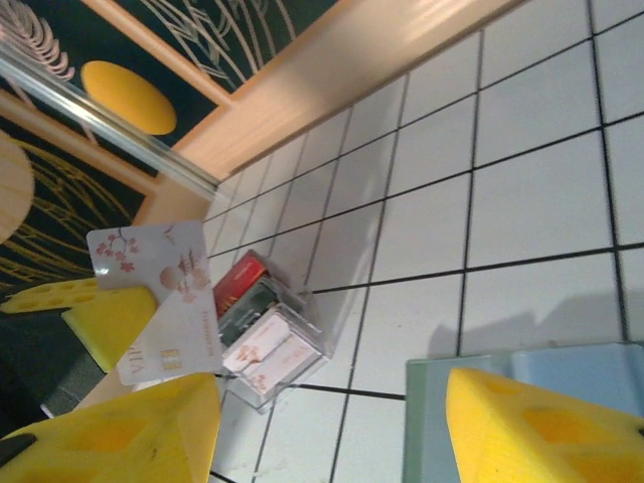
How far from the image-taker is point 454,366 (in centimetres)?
27.6

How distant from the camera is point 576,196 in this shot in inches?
10.75

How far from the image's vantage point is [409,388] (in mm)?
289

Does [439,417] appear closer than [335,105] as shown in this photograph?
Yes

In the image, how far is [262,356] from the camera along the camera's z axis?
39.0 centimetres

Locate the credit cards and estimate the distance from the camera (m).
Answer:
[162,303], 0.205 m

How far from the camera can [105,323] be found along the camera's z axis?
0.594 feet

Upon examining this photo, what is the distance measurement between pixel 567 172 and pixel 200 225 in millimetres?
258

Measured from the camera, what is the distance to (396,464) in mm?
277

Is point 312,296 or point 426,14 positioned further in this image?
point 426,14

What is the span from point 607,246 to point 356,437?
223 mm

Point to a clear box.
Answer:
(267, 333)

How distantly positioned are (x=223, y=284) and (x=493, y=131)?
1.013ft

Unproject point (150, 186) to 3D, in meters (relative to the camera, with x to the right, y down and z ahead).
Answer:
(-0.371, -0.128, 0.856)

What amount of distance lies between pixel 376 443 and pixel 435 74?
0.397 metres

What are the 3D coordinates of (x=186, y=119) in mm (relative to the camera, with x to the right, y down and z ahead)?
(-261, -244, 765)

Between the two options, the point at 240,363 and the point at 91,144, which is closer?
the point at 240,363

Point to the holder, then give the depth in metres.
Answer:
(604,367), 0.210 metres

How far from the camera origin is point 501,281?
0.285 m

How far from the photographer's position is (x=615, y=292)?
23.0cm
